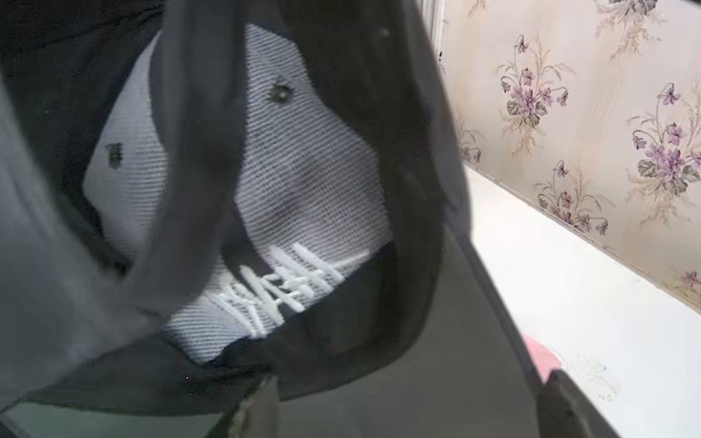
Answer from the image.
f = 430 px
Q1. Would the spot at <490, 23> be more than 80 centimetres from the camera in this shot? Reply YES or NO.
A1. NO.

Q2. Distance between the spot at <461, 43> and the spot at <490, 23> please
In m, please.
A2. 0.07 metres.

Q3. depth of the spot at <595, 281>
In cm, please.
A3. 48 centimetres.

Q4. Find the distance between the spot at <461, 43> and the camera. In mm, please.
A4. 672 millimetres.

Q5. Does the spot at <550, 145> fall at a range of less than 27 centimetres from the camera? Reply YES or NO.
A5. NO.

